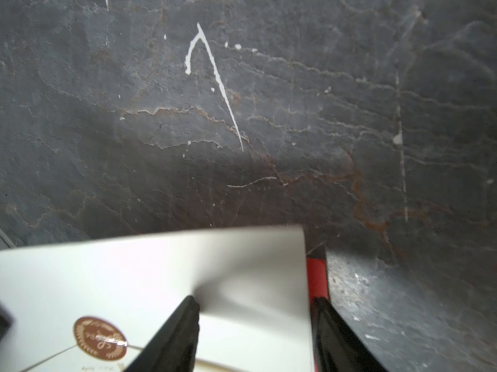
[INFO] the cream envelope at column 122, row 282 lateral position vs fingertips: left 79 mm
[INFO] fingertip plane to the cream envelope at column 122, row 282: 22 mm
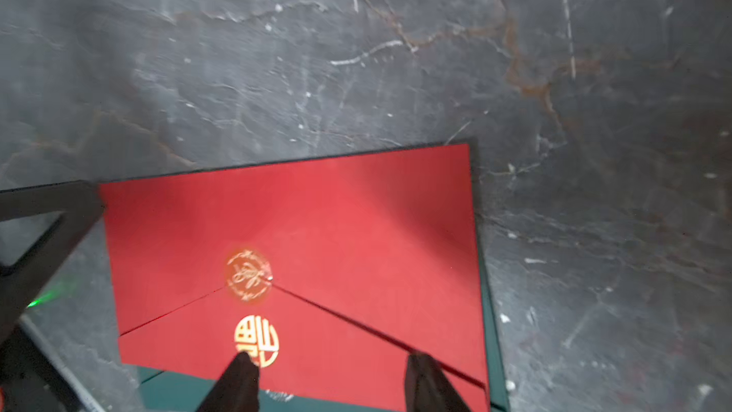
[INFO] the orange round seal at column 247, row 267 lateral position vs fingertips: left 48 mm
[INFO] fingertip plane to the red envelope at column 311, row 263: 69 mm
